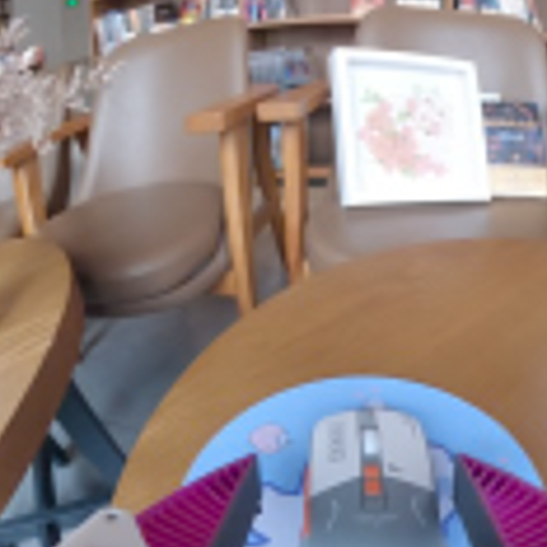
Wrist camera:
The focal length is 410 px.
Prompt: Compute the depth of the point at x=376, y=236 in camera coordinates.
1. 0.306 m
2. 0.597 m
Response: 2. 0.597 m

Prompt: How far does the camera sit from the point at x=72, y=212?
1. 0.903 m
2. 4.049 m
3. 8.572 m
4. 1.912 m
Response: 1. 0.903 m

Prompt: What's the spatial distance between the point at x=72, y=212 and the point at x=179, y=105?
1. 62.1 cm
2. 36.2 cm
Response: 2. 36.2 cm

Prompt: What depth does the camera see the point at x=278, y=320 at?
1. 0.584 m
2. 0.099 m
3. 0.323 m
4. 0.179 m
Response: 3. 0.323 m

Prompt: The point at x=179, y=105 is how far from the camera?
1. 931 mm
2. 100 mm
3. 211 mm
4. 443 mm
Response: 1. 931 mm

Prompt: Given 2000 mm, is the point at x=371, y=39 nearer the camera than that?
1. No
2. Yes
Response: 2. Yes

